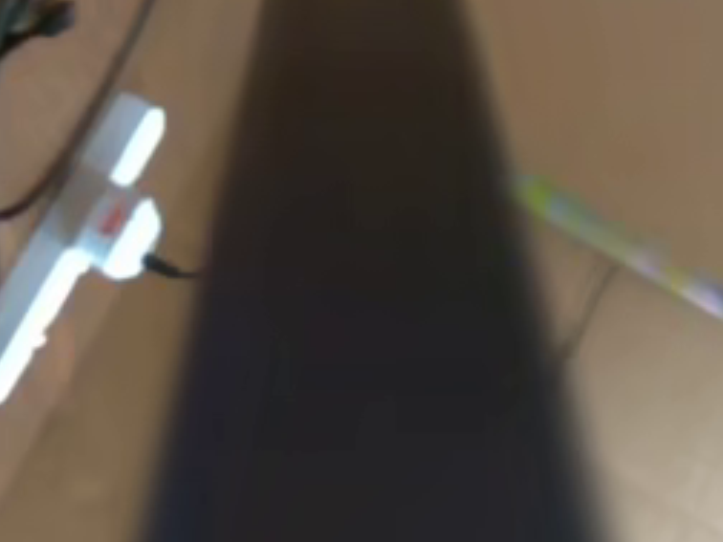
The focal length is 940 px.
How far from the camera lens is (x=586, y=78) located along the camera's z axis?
81.0 cm

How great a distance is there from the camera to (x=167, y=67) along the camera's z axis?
0.643 m

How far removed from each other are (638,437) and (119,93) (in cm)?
71.2

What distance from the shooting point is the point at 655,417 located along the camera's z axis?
1.041 meters

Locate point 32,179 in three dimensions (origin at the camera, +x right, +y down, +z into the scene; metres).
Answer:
(-0.174, -0.048, 0.484)

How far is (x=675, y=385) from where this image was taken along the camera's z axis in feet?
3.459

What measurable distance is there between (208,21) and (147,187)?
0.160 m

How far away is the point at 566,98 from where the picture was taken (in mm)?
849

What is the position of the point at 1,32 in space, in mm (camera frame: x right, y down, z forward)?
(-140, -92, 358)

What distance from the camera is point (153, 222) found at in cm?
56.7

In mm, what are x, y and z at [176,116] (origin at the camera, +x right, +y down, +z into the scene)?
(-147, -121, 734)

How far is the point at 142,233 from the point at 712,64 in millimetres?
448

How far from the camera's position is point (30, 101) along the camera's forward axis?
0.428m

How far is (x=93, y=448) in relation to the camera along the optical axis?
92.1 centimetres

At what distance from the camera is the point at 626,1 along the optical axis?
2.312 feet

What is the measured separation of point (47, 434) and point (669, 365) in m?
0.678
